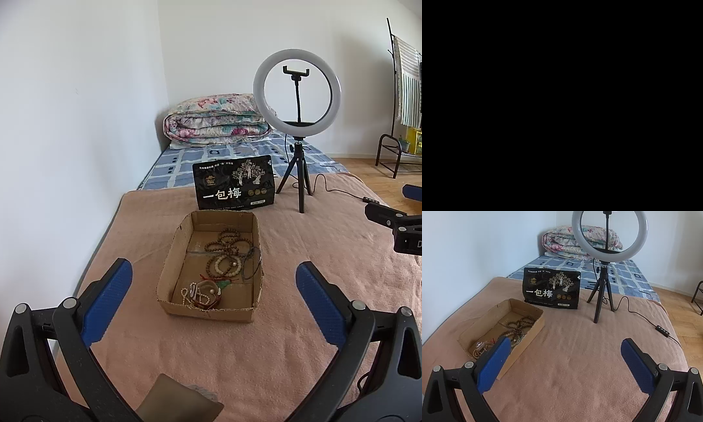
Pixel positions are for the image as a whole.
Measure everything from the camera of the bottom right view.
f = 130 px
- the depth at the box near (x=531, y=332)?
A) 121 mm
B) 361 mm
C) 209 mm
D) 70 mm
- B) 361 mm
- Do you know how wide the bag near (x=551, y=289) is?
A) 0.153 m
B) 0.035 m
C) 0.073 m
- A) 0.153 m
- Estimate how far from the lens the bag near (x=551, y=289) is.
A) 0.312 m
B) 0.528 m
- B) 0.528 m
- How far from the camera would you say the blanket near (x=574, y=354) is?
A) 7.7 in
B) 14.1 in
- B) 14.1 in
